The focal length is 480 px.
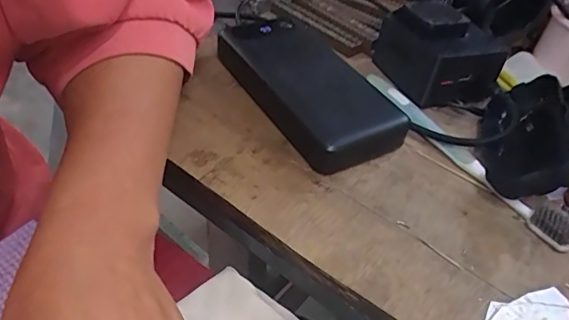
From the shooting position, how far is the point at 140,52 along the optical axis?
10.48 inches

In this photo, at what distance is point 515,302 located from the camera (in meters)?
0.239

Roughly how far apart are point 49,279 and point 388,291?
0.156 meters

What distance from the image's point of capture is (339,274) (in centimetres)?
24.6

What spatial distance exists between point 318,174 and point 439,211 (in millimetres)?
76

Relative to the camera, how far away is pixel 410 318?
0.234 metres

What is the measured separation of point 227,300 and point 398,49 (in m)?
0.244

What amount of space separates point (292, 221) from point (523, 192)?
0.456 ft

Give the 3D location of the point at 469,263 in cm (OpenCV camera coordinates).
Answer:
(10.1, 5.7, 26.2)

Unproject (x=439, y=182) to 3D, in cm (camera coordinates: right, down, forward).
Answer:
(10.0, 1.4, 30.9)

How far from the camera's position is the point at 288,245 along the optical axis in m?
0.259

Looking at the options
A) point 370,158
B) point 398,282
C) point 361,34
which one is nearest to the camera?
point 398,282

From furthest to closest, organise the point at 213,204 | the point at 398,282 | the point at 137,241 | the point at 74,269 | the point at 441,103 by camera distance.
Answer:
the point at 441,103 → the point at 213,204 → the point at 398,282 → the point at 137,241 → the point at 74,269

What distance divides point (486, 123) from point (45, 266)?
1.027 ft

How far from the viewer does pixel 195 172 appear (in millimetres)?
291

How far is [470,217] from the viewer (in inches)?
11.39

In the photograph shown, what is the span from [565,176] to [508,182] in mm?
37

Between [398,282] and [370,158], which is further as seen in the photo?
[370,158]

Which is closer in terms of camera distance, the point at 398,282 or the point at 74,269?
the point at 74,269

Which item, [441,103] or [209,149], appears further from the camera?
[441,103]

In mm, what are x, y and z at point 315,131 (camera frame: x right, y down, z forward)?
(19, -17, 296)

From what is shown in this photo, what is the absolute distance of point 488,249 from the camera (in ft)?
0.890

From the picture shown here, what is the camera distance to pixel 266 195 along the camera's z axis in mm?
283
